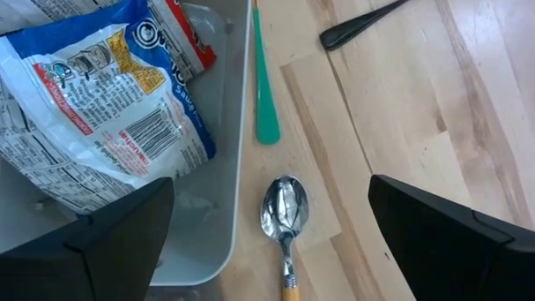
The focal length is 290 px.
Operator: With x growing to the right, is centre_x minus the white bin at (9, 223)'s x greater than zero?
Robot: Yes.
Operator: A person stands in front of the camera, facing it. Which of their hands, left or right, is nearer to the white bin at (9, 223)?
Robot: Right.
